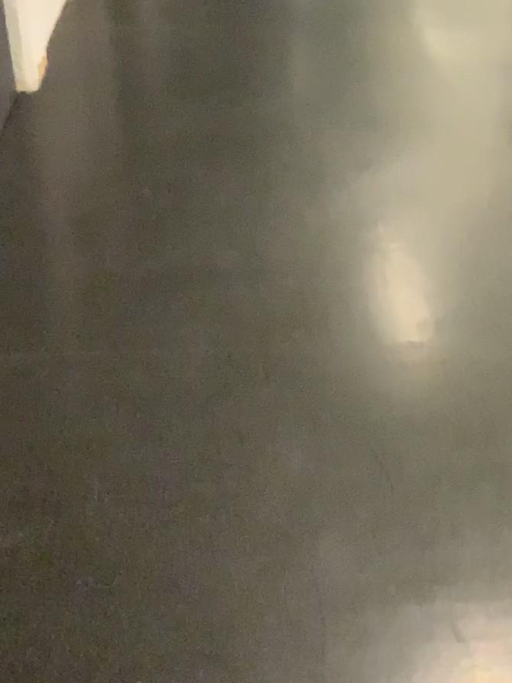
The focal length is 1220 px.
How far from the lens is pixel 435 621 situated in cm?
188

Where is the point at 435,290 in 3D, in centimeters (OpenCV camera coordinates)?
(39, -11, 266)

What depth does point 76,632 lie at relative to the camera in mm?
1906

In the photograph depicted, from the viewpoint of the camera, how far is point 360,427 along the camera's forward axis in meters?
2.29

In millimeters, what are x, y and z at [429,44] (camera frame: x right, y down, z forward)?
(563, -965, 3881)

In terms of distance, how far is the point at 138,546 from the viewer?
2053 millimetres

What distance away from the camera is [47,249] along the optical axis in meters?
2.85

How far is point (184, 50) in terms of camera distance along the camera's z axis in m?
3.90

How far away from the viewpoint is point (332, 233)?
2884mm

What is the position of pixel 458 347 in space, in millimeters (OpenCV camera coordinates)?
(413, 12, 2477)

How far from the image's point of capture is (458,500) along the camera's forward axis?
2103 millimetres

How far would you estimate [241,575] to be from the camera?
1987 mm

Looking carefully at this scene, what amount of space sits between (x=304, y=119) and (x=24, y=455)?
5.05ft
